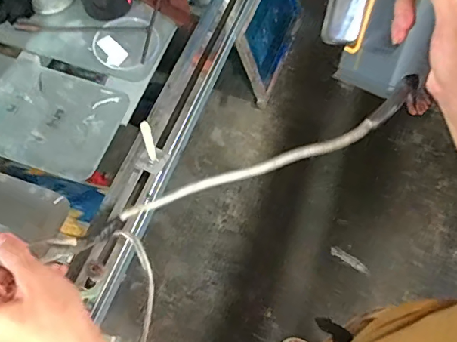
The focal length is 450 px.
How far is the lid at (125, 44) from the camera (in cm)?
91.2
